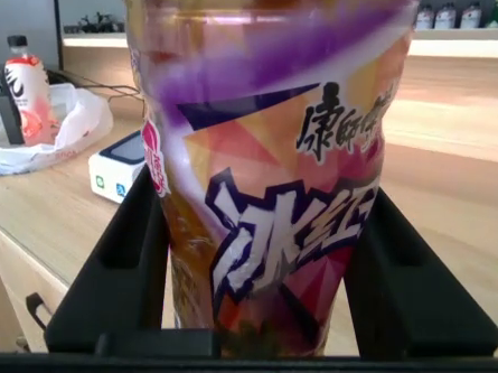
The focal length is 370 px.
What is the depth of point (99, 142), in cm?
70.2
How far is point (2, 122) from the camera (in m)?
0.760
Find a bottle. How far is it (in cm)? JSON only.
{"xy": [27, 77], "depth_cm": 61.4}
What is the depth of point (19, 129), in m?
0.717
